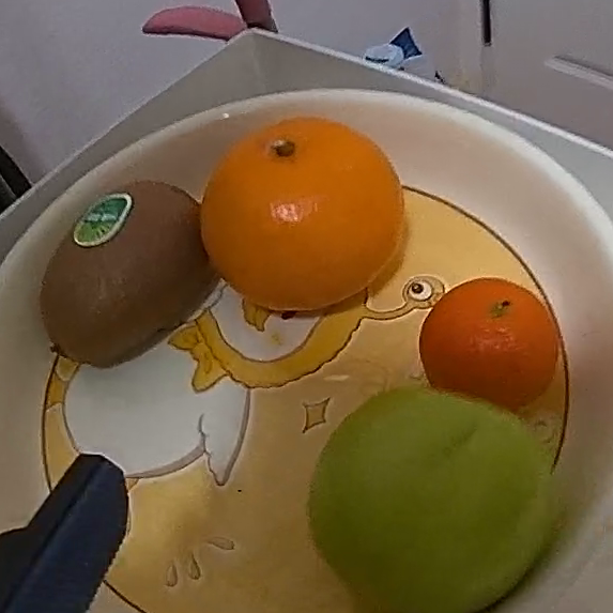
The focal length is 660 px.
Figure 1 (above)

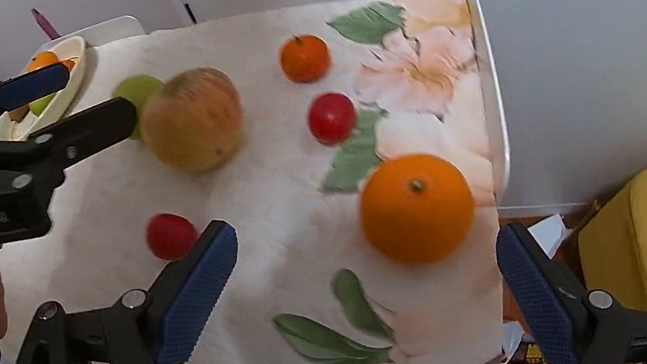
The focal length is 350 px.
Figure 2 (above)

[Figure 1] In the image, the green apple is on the right.
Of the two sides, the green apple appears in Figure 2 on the left.
